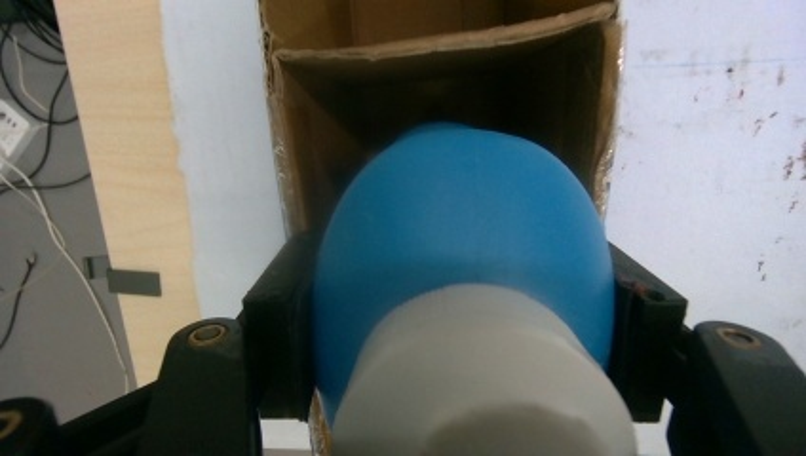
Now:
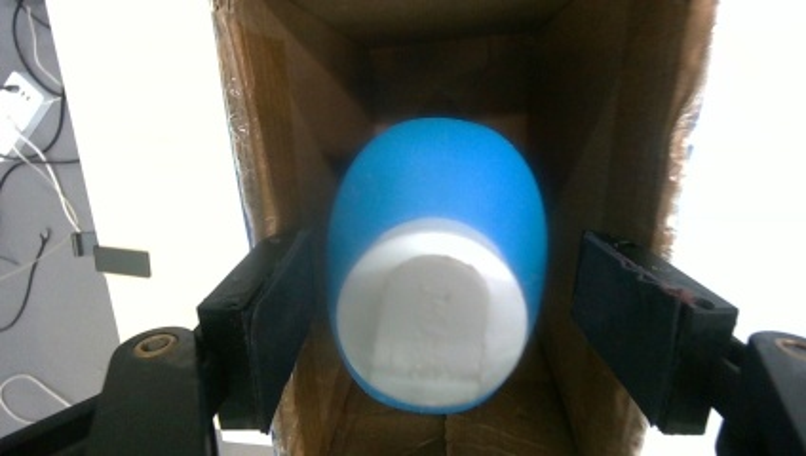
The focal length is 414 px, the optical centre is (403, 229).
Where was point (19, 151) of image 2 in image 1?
[6, 177]
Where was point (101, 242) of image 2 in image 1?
[114, 265]
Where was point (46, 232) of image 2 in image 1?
[32, 257]
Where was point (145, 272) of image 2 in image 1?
[156, 292]
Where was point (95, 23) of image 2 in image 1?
[111, 67]
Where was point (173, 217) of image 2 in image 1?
[183, 240]
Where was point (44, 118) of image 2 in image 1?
[30, 144]
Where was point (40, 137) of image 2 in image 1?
[26, 163]
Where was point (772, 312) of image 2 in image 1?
[721, 303]
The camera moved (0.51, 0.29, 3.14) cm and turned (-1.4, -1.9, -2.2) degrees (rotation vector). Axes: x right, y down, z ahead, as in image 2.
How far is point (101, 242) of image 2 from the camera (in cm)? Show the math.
In image 1: (114, 265)
Lens distortion: small
With the camera's turn undone = (114, 265) rotated by (1.4, 1.9, 2.2) degrees = (133, 244)
Parallax in x = 133 - 101 = 32 px
Pixels from centre = 133 - 403 = -270 px
Depth = (focal length * move right - pixels from centre * move ahead) / parallax = (414 * 0.51 - (-270) * 3.14) / 32 = (211.14 - (-847.8)) / 32 = 1058.94 / 32 = 33.1 cm
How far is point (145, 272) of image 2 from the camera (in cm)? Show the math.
In image 1: (156, 292)
Lens distortion: small
With the camera's turn undone = (156, 292) rotated by (1.4, 1.9, 2.2) degrees = (173, 272)
Parallax in x = 173 - 145 = 28 px
Pixels from centre = 173 - 403 = -230 px
Depth = (focal length * move right - pixels from centre * move ahead) / parallax = (414 * 0.51 - (-230) * 3.14) / 28 = (211.14 - (-722.2)) / 28 = 933.34 / 28 = 33.3 cm
